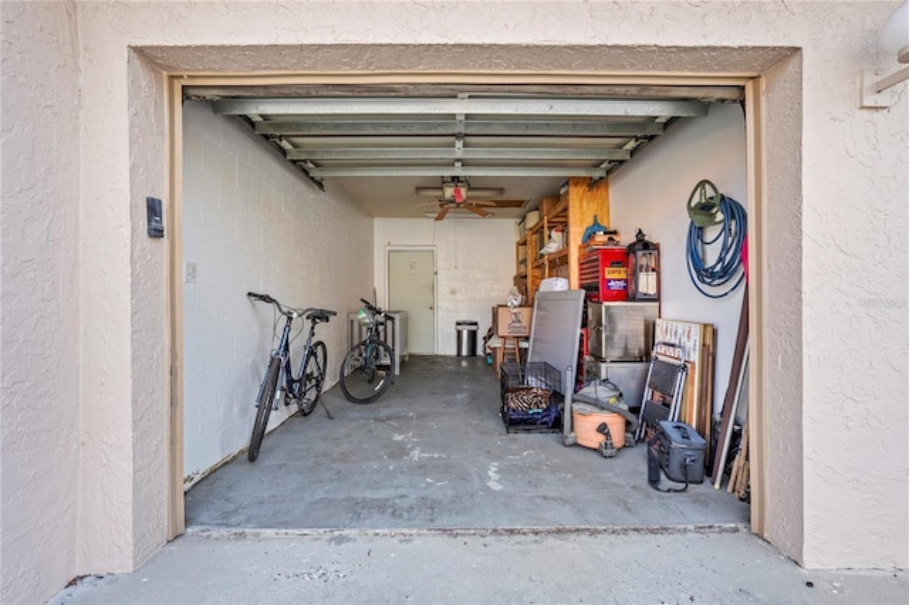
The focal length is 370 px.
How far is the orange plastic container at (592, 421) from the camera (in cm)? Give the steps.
Endpoints: (572, 426), (625, 426)
Actual size ≈ 34.8 cm
Apparent size = 625 - 572 = 53 px
Depth = focal length * actual size / apparent size = 370 * 34.8 / 53 = 242.9 cm
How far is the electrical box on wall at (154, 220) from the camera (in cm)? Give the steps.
Endpoints: (154, 197), (156, 238)
Actual size ≈ 15.7 cm
Apparent size = sqrt((156 - 154)^2 + (238 - 197)^2) = 41 px
Depth = focal length * actual size / apparent size = 370 * 15.7 / 41 = 141.7 cm
